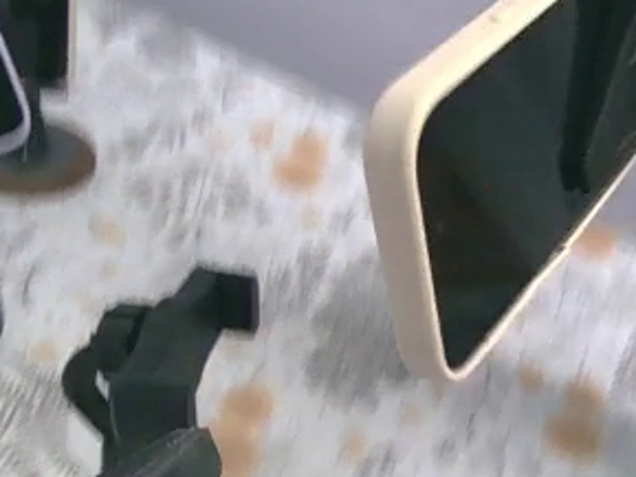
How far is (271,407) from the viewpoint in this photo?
568 mm

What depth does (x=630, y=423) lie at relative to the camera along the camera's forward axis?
1.930ft

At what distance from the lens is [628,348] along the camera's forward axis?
64.7cm

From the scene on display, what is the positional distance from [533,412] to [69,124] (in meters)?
0.41

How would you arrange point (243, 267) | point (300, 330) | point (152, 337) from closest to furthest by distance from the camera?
point (152, 337), point (300, 330), point (243, 267)

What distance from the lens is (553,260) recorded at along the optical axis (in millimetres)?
251

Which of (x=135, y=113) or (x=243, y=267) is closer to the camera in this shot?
(x=243, y=267)

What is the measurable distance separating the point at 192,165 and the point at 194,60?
0.503 ft

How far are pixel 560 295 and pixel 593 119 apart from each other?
45.4 cm

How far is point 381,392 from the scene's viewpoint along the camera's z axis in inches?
23.15

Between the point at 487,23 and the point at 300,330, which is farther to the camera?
the point at 300,330

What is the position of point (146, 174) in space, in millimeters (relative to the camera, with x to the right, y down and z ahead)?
(-119, -44, 728)

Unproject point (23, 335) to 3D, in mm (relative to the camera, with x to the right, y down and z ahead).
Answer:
(-168, 58, 590)

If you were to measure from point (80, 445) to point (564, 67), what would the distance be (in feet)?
1.25

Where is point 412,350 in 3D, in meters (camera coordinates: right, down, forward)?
(0.022, 0.026, 0.216)

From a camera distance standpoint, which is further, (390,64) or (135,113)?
(390,64)

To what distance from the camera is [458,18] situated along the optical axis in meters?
0.83

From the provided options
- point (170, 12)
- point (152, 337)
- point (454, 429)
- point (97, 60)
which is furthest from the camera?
point (170, 12)

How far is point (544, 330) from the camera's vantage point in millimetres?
651

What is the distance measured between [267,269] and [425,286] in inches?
18.31

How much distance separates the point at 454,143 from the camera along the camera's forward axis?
19.9cm

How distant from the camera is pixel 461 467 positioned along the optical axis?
54.6 cm

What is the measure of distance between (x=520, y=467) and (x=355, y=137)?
0.35m
